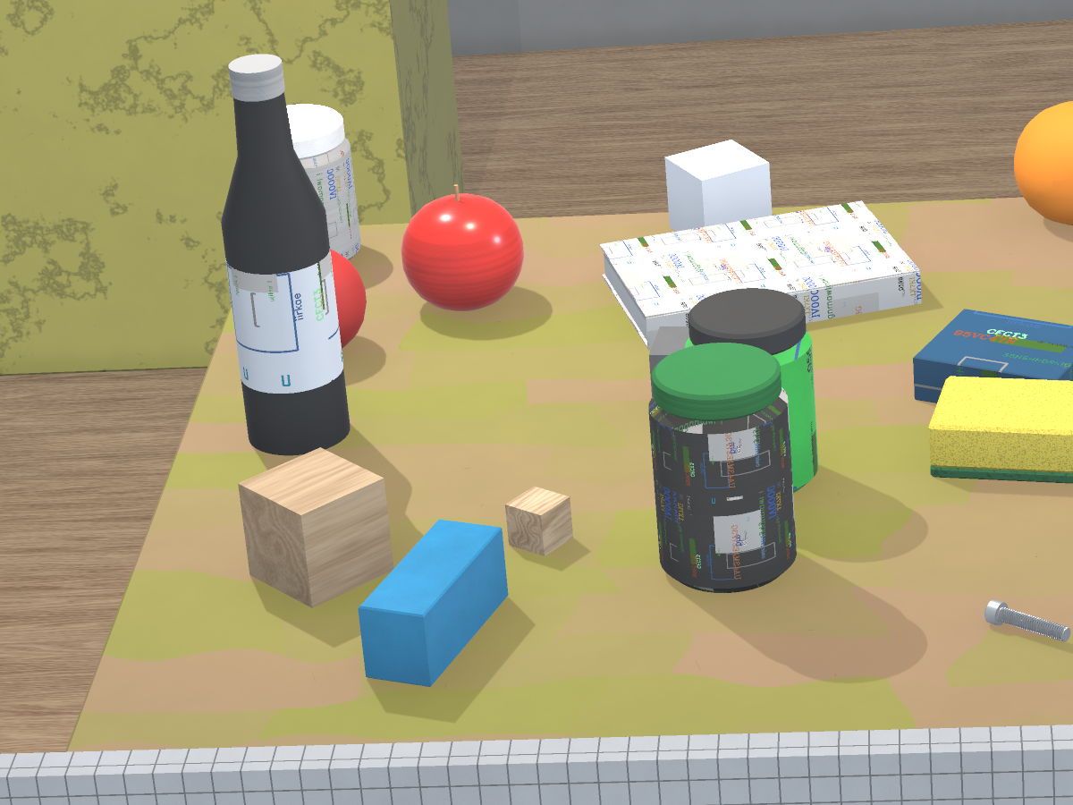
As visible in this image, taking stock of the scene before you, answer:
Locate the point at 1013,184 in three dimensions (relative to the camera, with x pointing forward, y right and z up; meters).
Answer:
(4.672, 0.602, 0.275)

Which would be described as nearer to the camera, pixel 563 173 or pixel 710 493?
pixel 710 493

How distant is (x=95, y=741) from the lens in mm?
1869

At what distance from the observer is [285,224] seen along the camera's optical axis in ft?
6.842

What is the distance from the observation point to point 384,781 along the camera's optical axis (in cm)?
161.1

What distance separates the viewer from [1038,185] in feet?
7.615

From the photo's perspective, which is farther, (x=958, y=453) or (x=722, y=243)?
(x=722, y=243)

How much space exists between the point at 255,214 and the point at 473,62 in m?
3.162

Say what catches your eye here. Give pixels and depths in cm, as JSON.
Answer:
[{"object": "jar", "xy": [722, 467], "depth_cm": 191.6}, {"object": "box", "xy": [993, 351], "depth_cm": 213.0}]

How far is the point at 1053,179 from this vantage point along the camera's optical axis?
91.02 inches

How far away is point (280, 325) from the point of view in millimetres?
2109

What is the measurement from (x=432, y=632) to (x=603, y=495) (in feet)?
0.706

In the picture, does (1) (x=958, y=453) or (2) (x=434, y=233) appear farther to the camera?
(2) (x=434, y=233)

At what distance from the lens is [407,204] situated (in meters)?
4.252

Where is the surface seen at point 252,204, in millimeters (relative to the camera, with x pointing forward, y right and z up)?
(2085, -160, 112)

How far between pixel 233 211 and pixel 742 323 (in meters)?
0.302

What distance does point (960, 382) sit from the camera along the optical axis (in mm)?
2088

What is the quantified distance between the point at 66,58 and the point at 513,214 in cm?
73.3
